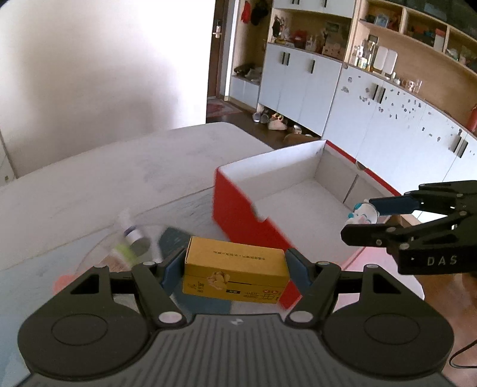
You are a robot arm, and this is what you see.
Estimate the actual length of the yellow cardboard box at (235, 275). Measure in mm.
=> Around 60 millimetres long.
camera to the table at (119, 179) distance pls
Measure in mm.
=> I'd estimate 456 millimetres.
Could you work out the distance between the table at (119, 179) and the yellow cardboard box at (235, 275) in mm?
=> 446 millimetres or so.
